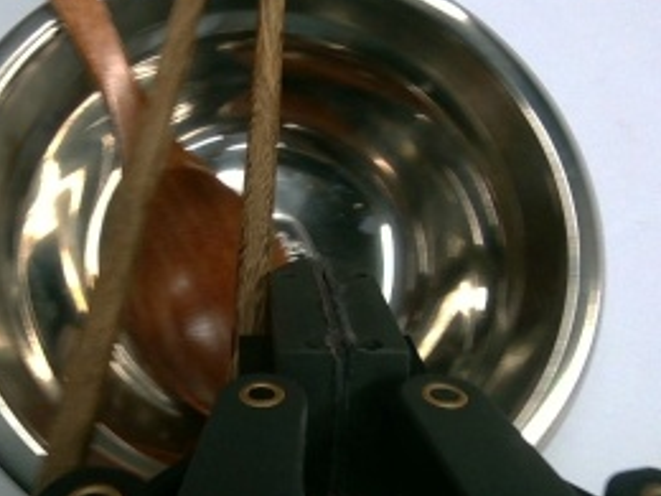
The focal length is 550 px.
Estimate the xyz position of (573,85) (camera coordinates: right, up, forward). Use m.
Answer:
(0.083, 0.056, 0.202)

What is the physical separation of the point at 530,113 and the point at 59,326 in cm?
11.9

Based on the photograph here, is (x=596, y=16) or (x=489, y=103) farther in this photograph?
(x=596, y=16)

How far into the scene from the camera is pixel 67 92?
121 mm

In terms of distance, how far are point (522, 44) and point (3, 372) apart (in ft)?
0.63

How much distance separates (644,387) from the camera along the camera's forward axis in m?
0.17

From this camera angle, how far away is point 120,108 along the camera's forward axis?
0.12 meters

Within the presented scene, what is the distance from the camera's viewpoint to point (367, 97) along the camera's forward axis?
15.2 cm

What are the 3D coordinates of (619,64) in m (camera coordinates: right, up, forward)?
(0.101, 0.064, 0.209)

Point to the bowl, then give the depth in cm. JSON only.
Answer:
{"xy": [545, 189], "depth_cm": 12.7}

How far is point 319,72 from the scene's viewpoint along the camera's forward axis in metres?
0.15

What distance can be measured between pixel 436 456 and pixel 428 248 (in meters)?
0.10

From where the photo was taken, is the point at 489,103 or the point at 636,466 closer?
the point at 489,103

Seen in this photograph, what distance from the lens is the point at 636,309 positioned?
0.580 ft

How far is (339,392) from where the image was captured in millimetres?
79

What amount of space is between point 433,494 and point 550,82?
0.571ft

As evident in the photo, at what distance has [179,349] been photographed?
0.370 feet

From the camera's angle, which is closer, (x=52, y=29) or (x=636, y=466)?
(x=52, y=29)

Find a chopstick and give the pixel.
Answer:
(258, 151)
